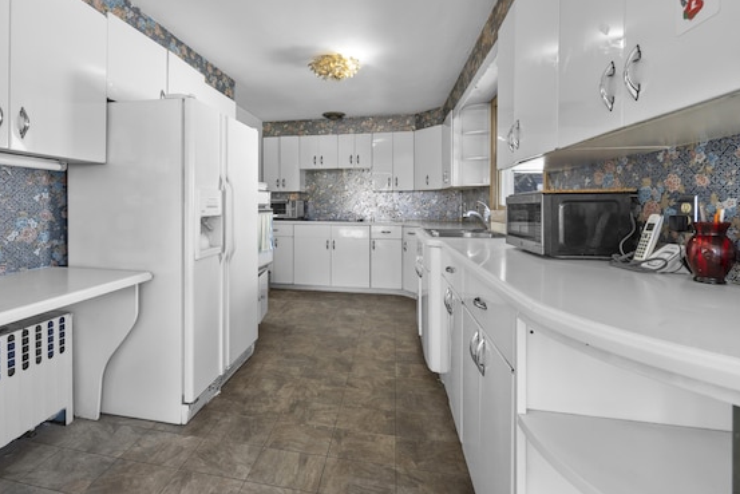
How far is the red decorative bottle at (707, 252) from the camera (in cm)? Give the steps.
Opposite edges: (710, 221), (710, 283)
Real size ~ 15.6 cm
Apparent size = 283 - 221 = 62 px
Focal length ~ 370 px
Distance from the camera = focal length * real size / apparent size = 370 * 15.6 / 62 = 93.1 cm
